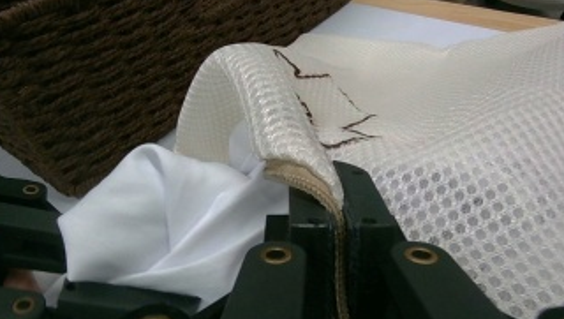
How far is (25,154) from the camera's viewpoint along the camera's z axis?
26.6 cm

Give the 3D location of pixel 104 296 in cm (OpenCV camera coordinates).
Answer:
(-5.6, 4.4, 12.2)

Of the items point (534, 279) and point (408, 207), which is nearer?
point (534, 279)

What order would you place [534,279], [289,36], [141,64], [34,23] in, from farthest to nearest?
1. [289,36]
2. [141,64]
3. [34,23]
4. [534,279]

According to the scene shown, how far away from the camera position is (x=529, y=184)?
113mm

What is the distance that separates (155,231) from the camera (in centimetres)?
12.3

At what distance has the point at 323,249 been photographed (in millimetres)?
79

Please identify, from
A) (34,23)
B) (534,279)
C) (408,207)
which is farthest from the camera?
(34,23)

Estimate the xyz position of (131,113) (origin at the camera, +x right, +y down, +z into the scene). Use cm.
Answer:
(-10.6, -3.2, 27.3)

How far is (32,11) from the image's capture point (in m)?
0.207

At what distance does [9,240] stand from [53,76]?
13.2 centimetres

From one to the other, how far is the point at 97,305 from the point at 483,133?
146mm

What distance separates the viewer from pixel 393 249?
7.1cm

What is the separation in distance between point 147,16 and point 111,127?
0.256ft

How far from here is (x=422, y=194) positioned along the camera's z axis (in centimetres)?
11.9

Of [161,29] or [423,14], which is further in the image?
[423,14]

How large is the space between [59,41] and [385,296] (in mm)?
228

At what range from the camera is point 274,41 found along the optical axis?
14.32 inches

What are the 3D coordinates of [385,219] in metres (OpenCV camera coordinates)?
(0.022, 0.013, 0.080)

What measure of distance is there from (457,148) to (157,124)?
0.738 feet

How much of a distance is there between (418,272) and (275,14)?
1.076ft

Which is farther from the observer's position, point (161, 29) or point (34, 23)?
point (161, 29)

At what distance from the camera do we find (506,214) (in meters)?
0.106
